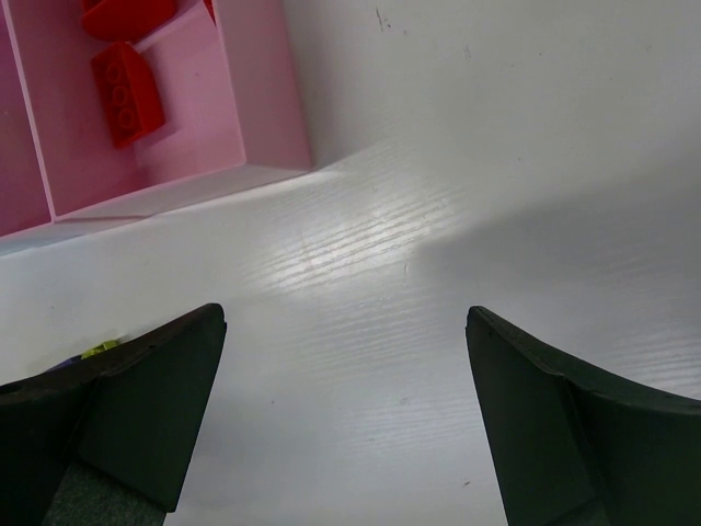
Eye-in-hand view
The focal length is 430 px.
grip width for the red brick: 4.2 cm
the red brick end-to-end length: 6.4 cm
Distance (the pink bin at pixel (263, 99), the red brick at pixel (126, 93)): 12.6 cm
